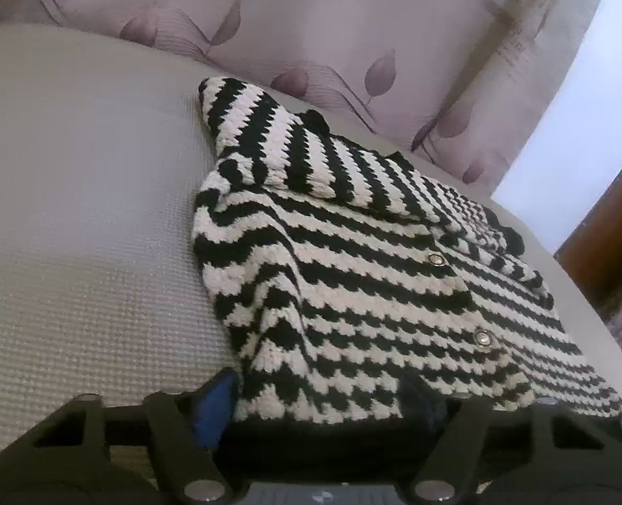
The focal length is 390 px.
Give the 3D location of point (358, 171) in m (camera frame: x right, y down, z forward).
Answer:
(0.047, -0.083, 0.396)

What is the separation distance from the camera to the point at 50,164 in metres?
0.211

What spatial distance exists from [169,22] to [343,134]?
0.314 meters

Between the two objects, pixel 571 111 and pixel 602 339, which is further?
pixel 571 111

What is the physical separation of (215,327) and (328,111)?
1.750 ft

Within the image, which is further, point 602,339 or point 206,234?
point 602,339

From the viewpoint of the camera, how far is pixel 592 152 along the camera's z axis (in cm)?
81.2

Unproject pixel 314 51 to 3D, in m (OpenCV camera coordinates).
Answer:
(0.003, -0.310, 0.559)

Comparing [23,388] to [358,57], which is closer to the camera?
[23,388]

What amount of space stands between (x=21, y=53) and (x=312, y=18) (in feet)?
1.319

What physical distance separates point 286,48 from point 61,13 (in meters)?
0.361

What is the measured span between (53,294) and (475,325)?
291 millimetres

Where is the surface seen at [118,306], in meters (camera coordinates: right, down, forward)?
(-0.087, 0.023, 0.164)

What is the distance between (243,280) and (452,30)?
2.000 ft

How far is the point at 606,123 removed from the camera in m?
0.754

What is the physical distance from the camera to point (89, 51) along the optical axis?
0.398m

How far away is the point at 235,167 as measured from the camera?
275mm

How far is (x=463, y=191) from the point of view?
72.4 cm

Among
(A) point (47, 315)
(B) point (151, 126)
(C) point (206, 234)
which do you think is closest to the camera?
(A) point (47, 315)

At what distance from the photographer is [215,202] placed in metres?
0.245

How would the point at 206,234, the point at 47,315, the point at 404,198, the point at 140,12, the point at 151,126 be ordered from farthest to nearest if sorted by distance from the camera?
the point at 140,12 > the point at 404,198 > the point at 151,126 > the point at 206,234 > the point at 47,315

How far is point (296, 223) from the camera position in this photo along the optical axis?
0.289 metres

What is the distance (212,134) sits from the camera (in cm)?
34.2
